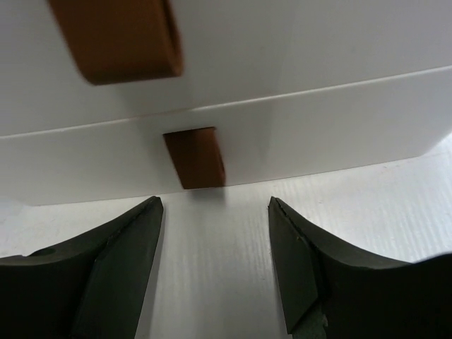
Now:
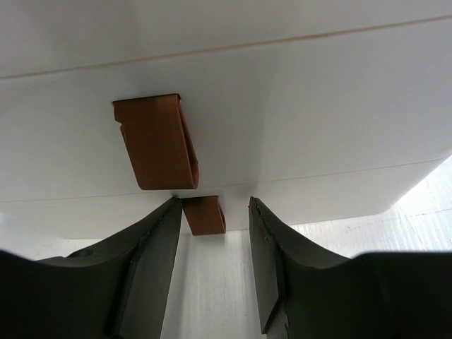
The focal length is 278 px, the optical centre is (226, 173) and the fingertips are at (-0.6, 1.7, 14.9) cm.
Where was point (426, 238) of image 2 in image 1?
out of view
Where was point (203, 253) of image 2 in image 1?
[200, 209]
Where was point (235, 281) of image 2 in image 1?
[247, 240]
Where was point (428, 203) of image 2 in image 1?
out of view
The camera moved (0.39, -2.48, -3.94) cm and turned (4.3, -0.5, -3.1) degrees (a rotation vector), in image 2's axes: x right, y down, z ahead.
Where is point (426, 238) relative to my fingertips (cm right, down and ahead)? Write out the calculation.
Match in image 1: out of view, so can't triangulate
Depth by eye: about 18.1 cm
Right of the camera: about 13.3 cm
Down from the camera: about 4.3 cm
Offset = (right, down, depth) - fingertips = (13.3, 4.3, 18.1) - (-0.6, 1.7, 14.9) = (13.9, 2.6, 3.2) cm
Between the fingers? no
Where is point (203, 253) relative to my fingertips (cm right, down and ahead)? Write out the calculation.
Match in image 1: (200, 209)
Lens distortion: small
Corrected for the turn = (200, 209) rotated by (-4.3, 0.5, 3.1) degrees = (200, 229)
Parallax in y = 229 - 253 = -24 px
Pixels from centre = 229 - 173 = 56 px
Depth = (focal length * move down - pixels from centre * move ahead) / parallax = (278 * (-2.48) - 56 * (-3.94)) / (-24) = (-689.44 - (-220.64)) / (-24) = -468.8 / (-24) = 19.5 cm
Right of the camera = (x - centre x) * depth / focal length = (203 - 226) * 19.5 / 278 = -1.6 cm
Down from the camera = (y - centre y) * depth / focal length = (253 - 173) * 19.5 / 278 = 5.6 cm
Offset = (right, down, depth) - fingertips = (-1.6, 5.6, 19.5) - (-0.6, 1.7, 14.9) = (-1.0, 3.9, 4.6) cm
Between the fingers? no
